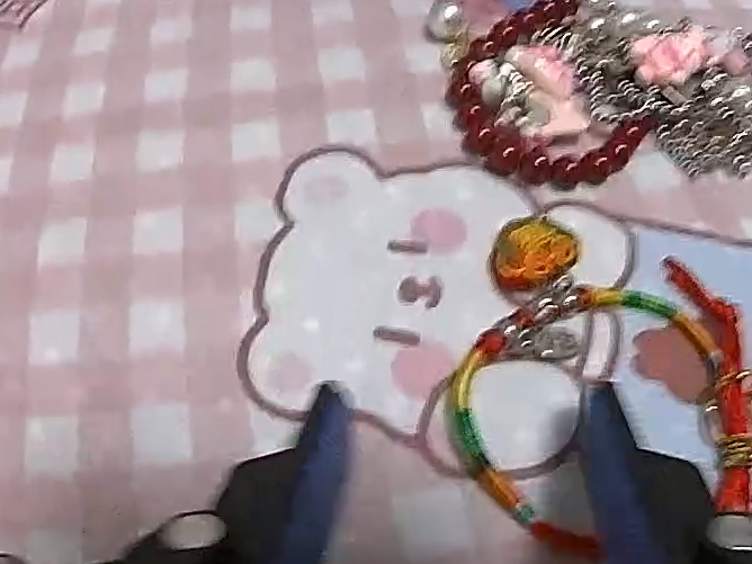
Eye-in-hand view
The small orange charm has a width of 1.9 centimeters.
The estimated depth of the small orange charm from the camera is 14.7 centimeters.
